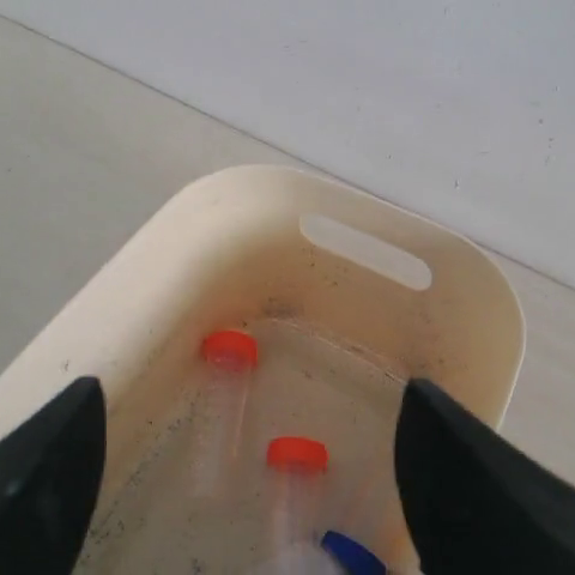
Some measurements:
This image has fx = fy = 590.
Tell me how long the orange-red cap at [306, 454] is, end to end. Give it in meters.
0.035
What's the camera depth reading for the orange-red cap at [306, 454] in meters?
0.339
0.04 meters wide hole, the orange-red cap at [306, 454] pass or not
Yes.
